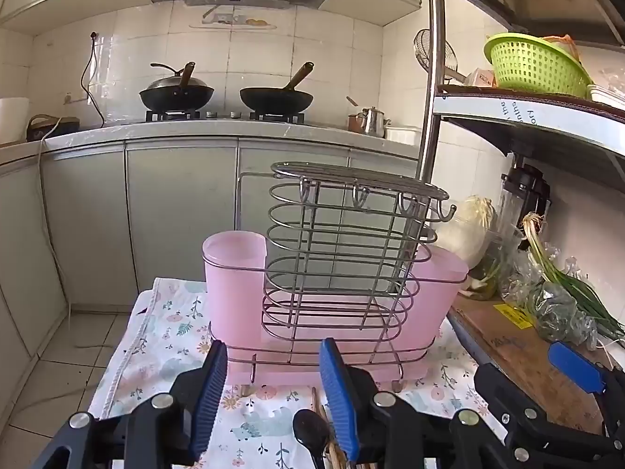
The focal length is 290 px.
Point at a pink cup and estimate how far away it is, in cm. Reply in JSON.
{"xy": [234, 291], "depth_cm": 25.4}
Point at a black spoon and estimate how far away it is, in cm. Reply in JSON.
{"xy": [309, 427], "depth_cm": 25.0}
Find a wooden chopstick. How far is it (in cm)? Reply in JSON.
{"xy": [314, 396], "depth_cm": 30.2}
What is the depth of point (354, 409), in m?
0.077
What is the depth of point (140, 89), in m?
1.130
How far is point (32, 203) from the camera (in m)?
0.739
